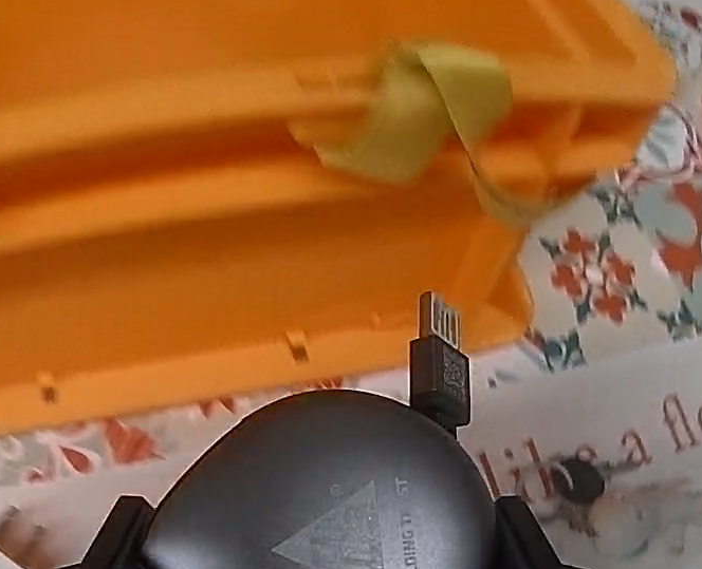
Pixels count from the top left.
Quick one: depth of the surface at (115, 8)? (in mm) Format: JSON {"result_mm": 270}
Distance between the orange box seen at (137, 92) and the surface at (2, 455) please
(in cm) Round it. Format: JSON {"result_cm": 17}
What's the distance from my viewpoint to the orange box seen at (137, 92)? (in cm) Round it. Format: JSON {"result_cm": 13}
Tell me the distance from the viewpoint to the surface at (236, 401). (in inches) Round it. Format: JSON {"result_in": 10}
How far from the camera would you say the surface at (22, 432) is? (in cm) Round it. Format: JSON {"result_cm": 23}
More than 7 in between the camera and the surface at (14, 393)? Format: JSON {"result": true}
